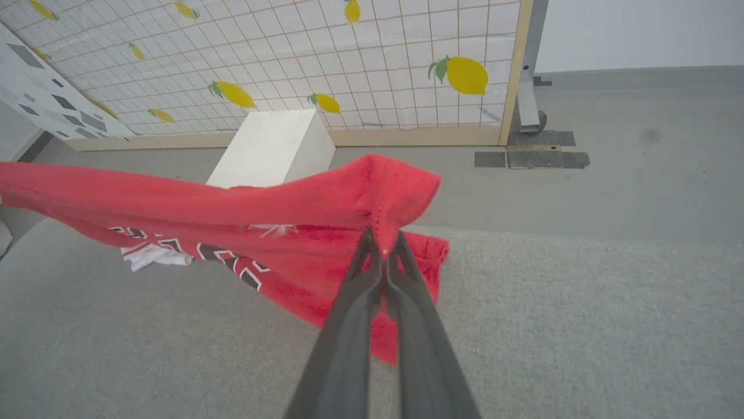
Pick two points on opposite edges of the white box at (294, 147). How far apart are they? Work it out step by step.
True span ≈ 29.4 cm
Edges: (225, 150), (334, 146)
Apparent span = sqrt((334 - 225)^2 + (150 - 146)^2) = 109 px
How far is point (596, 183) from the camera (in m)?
0.608
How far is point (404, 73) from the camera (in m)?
0.621
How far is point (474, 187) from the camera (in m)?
0.683
